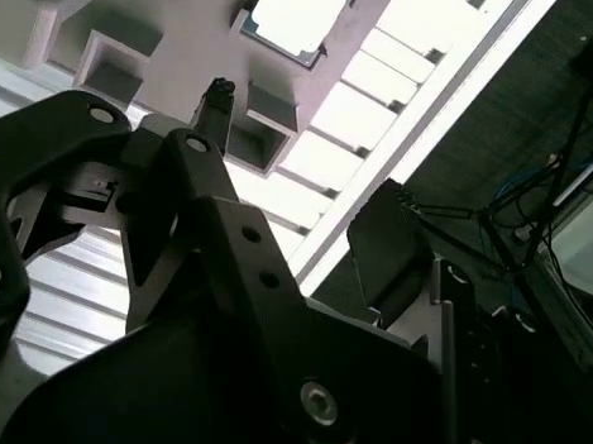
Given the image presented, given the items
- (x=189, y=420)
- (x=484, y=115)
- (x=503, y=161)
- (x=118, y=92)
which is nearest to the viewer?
(x=189, y=420)

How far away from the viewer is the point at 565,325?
1.04 metres

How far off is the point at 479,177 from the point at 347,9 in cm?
118.1

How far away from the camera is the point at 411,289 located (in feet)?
0.42

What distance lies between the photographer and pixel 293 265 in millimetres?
414

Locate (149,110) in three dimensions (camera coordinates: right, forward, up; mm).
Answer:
(-98, 328, 75)

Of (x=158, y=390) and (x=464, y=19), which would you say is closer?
(x=158, y=390)

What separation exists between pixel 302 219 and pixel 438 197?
108.8 cm

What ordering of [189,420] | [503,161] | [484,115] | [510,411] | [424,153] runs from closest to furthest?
1. [189,420]
2. [510,411]
3. [424,153]
4. [484,115]
5. [503,161]

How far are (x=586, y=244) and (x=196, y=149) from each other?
1.46m

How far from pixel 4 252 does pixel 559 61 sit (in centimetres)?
135.6

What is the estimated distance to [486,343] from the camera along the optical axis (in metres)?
0.10

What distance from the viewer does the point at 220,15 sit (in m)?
0.29

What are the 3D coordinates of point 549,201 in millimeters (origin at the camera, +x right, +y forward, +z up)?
(564, 1148, 46)

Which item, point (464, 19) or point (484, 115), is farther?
point (484, 115)

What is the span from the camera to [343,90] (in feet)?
1.07

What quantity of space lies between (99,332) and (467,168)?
1.13m

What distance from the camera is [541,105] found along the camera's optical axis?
1.25 metres

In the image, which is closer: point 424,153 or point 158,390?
point 158,390

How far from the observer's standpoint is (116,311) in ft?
1.45

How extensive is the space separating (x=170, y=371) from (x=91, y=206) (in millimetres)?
48

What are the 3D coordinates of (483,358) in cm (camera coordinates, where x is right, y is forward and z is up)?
(3.3, 9.2, -2.4)

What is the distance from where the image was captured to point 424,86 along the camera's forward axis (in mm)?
327
